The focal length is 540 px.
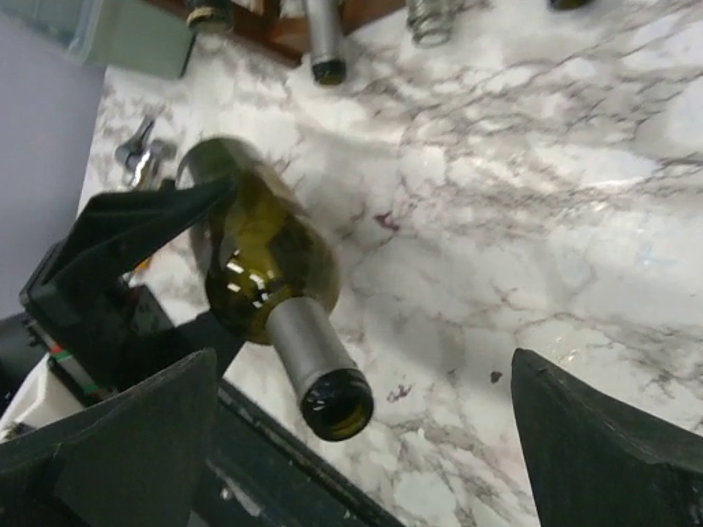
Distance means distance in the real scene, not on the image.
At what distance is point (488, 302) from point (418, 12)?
7.94 inches

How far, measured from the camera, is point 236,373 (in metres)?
0.534

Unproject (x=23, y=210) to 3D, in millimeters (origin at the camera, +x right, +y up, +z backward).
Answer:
(-445, 71, -754)

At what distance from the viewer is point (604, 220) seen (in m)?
0.318

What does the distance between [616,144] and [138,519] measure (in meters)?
0.319

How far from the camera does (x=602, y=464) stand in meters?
0.082

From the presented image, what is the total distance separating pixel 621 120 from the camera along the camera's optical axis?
31.5 cm

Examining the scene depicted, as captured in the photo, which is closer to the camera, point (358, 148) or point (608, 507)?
point (608, 507)

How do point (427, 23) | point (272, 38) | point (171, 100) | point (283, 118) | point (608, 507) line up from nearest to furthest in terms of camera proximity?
1. point (608, 507)
2. point (427, 23)
3. point (272, 38)
4. point (283, 118)
5. point (171, 100)

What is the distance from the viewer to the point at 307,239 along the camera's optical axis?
0.281 m

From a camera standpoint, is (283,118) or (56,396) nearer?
(56,396)

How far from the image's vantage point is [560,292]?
1.092 ft

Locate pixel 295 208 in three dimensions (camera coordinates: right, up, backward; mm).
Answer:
(-31, 30, -302)

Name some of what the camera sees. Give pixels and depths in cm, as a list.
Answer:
- bottle (269, 258): 26.8 cm

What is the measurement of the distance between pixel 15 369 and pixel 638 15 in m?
0.399

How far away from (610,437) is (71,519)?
0.275 ft

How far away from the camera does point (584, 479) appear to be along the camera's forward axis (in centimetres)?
9.0

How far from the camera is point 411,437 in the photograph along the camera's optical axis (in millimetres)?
398
